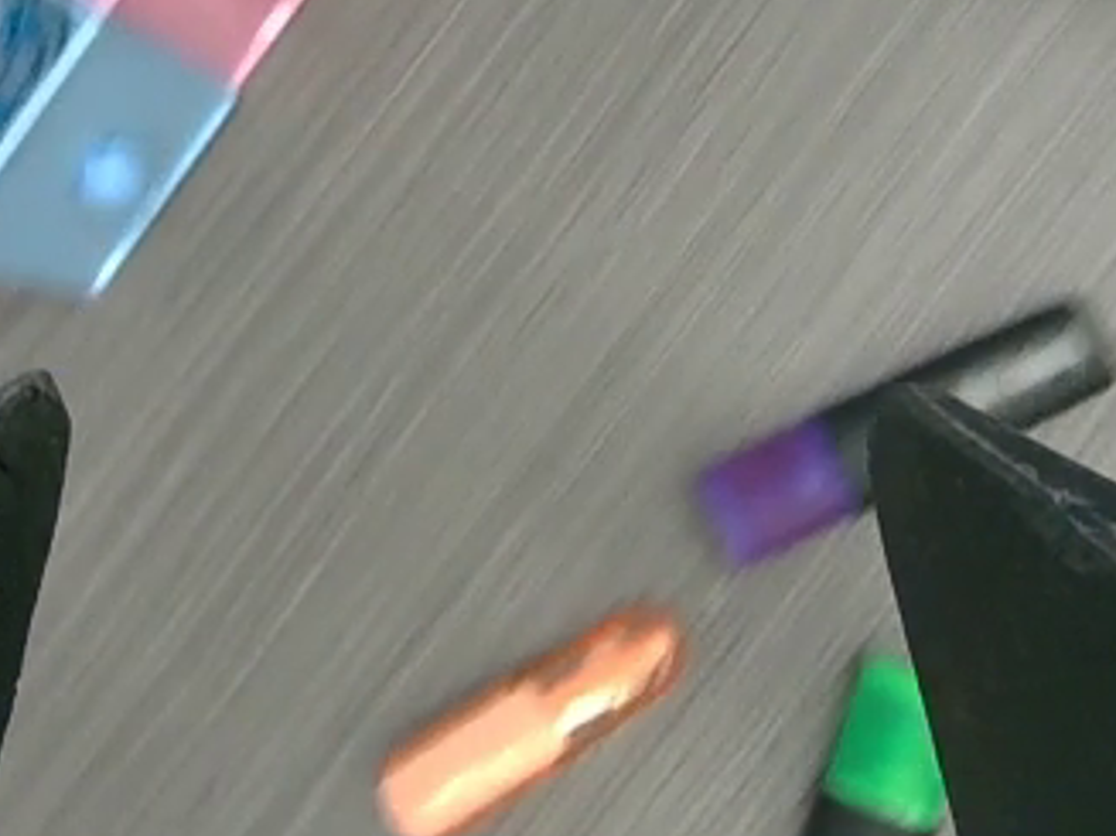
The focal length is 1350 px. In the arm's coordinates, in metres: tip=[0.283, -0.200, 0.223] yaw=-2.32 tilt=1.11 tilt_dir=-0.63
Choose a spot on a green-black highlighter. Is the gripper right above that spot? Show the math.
Green-black highlighter: pixel (875, 810)
Where the gripper would land: (679, 483)
Error right in the picture: about 0.045 m
Error up in the picture: about -0.077 m
Picture right, in the arm's axes = (cos(yaw), sin(yaw)) = (cos(-2.32), sin(-2.32)) = (-0.681, -0.732)
Picture up, in the arm's axes = (-sin(yaw), cos(yaw)) = (0.732, -0.681)
Move = error right * picture right + error up * picture up = 0.045 * (-0.681, -0.732) + (-0.077) * (0.732, -0.681) = (-0.087, 0.019) m
Target = tip + move = (0.283, -0.200) + (-0.087, 0.019) = (0.196, -0.181) m
Distance to move = sqrt((-0.087)^2 + 0.019^2) = 0.089 m
Lined up (within 0.02 m)? 0.089 >= 0.02, so no
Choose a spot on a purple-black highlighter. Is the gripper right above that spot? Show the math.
Purple-black highlighter: pixel (769, 496)
Where the gripper would land: (679, 483)
Error right in the picture: about 0.024 m
Error up in the picture: about -0.004 m
Picture right, in the arm's axes = (cos(yaw), sin(yaw)) = (cos(-2.32), sin(-2.32)) = (-0.681, -0.732)
Picture up, in the arm's axes = (-sin(yaw), cos(yaw)) = (0.732, -0.681)
Move = error right * picture right + error up * picture up = 0.024 * (-0.681, -0.732) + (-0.004) * (0.732, -0.681) = (-0.019, -0.015) m
Target = tip + move = (0.283, -0.200) + (-0.019, -0.015) = (0.264, -0.215) m
Distance to move = sqrt((-0.019)^2 + (-0.015)^2) = 0.024 m
Lined up (within 0.02 m)? 0.024 >= 0.02, so no
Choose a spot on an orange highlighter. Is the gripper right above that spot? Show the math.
Orange highlighter: pixel (496, 745)
Where the gripper would land: (679, 483)
Error right in the picture: about -0.045 m
Error up in the picture: about -0.065 m
Picture right, in the arm's axes = (cos(yaw), sin(yaw)) = (cos(-2.32), sin(-2.32)) = (-0.681, -0.732)
Picture up, in the arm's axes = (-sin(yaw), cos(yaw)) = (0.732, -0.681)
Move = error right * picture right + error up * picture up = -0.045 * (-0.681, -0.732) + (-0.065) * (0.732, -0.681) = (-0.017, 0.077) m
Target = tip + move = (0.283, -0.200) + (-0.017, 0.077) = (0.266, -0.123) m
Distance to move = sqrt((-0.017)^2 + 0.077^2) = 0.079 m
Lined up (within 0.02 m)? 0.079 >= 0.02, so no
